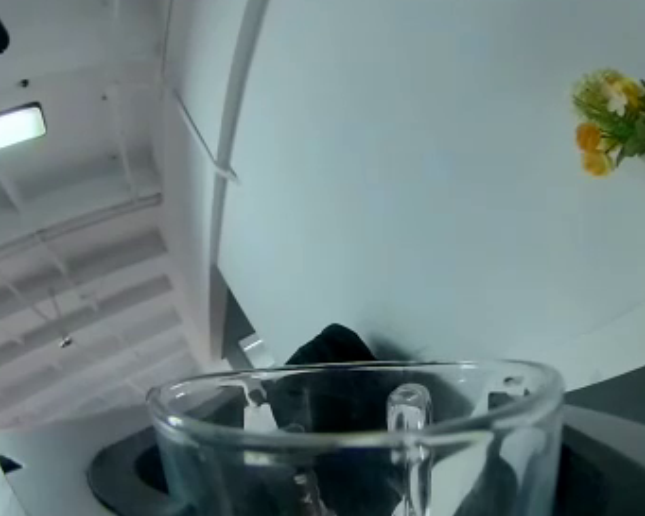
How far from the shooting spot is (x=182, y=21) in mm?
1245

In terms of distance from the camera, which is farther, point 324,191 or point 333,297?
point 333,297

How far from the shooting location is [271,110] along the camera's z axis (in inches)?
38.67

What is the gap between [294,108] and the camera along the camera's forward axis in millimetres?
883

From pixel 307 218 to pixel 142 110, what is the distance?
2022mm

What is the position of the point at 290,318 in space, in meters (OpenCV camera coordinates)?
(-0.168, 0.312, 1.471)

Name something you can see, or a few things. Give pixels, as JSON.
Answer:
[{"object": "lamp", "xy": [4, 137]}]

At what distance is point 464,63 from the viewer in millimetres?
445

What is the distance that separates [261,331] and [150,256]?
2670 mm

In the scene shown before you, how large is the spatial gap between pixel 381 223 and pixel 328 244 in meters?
0.27

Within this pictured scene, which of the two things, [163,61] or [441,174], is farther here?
[163,61]

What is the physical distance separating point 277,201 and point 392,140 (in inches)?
24.76

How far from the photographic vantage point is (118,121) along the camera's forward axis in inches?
78.24

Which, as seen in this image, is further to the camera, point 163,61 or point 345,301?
point 163,61

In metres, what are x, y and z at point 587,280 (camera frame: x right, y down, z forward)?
(0.490, 0.048, 0.400)

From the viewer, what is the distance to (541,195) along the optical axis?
426mm

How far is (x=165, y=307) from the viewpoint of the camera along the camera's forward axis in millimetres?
5043

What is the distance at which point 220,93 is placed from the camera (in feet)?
3.69
